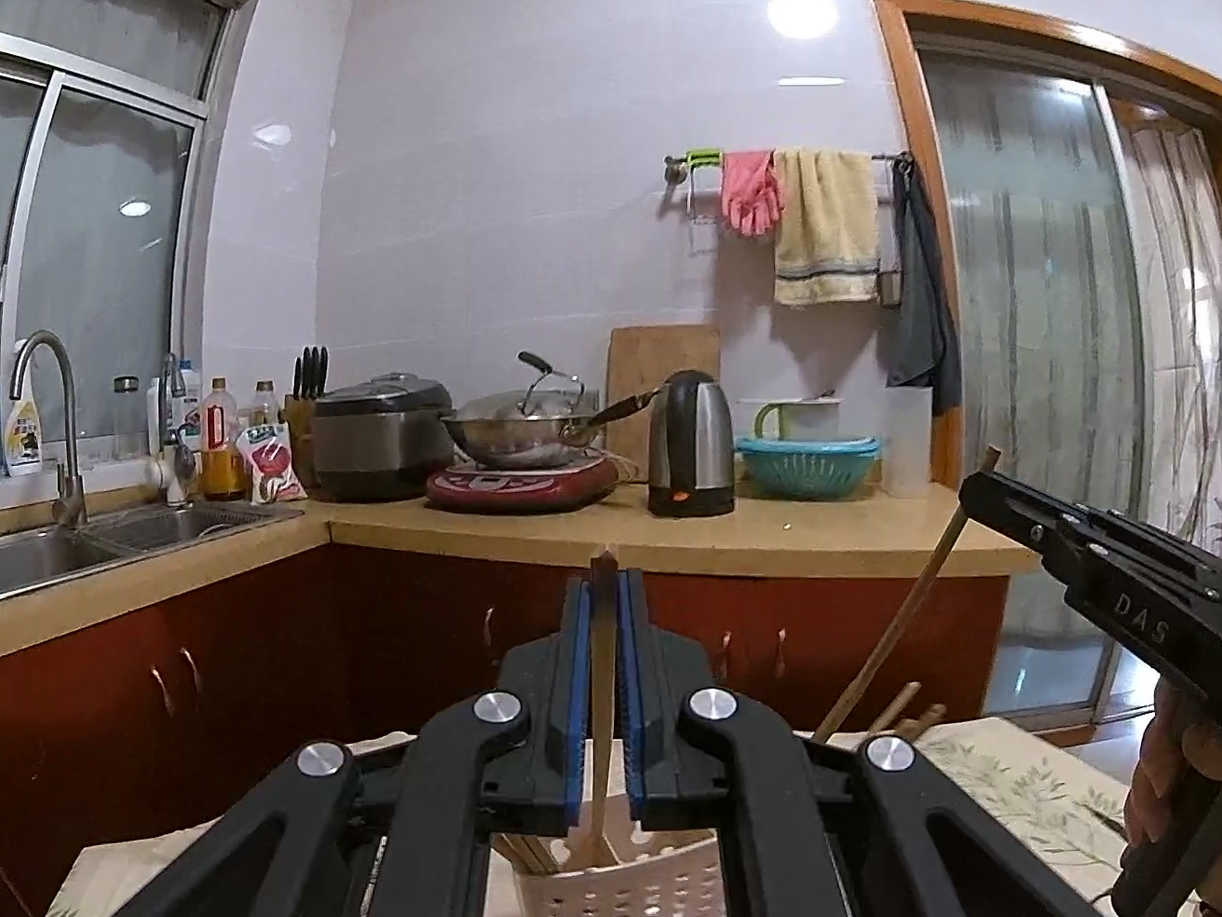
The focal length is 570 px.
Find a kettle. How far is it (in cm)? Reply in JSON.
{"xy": [689, 417], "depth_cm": 89.0}
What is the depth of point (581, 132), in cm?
131.4
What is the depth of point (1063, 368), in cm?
122.3
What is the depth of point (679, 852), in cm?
25.7
